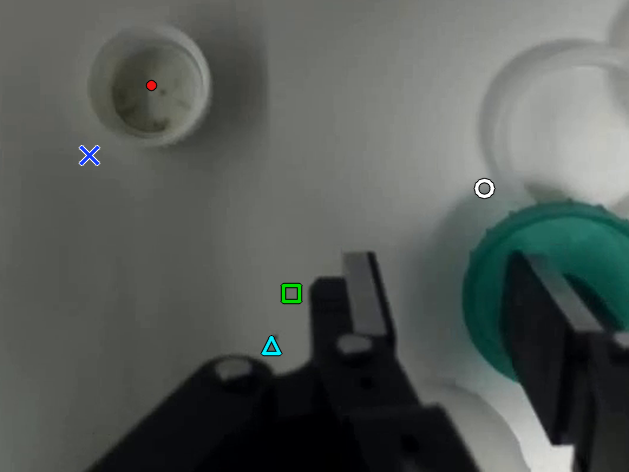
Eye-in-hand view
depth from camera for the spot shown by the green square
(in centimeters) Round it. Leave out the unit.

18

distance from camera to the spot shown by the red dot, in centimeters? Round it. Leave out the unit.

18

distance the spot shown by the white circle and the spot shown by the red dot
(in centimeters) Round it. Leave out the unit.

8

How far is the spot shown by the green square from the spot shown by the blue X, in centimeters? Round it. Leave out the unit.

6

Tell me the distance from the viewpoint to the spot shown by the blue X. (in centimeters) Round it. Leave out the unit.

18

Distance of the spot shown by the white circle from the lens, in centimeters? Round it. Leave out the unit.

18

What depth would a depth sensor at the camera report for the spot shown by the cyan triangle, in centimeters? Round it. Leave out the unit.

18

